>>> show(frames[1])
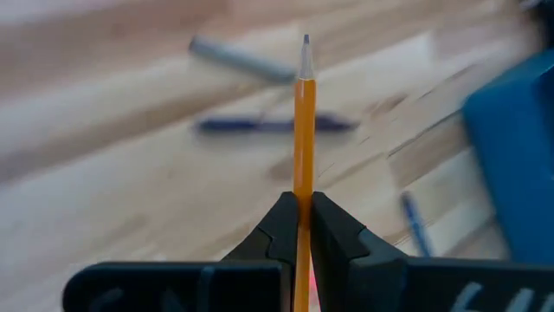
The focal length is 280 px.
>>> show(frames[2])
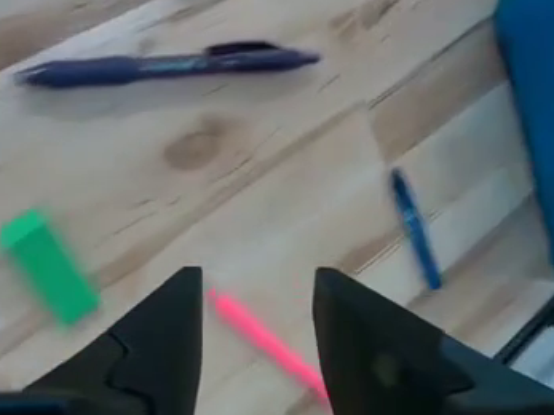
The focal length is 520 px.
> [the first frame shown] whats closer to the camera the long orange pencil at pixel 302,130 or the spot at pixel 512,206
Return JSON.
{"estimate": "long orange pencil at pixel 302,130"}
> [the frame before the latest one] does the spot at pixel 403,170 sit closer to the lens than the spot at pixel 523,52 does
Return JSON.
{"estimate": true}
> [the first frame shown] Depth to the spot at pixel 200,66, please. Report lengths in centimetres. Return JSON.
{"estimate_cm": 20.6}
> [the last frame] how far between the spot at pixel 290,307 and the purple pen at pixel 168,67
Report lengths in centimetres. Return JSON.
{"estimate_cm": 14.1}
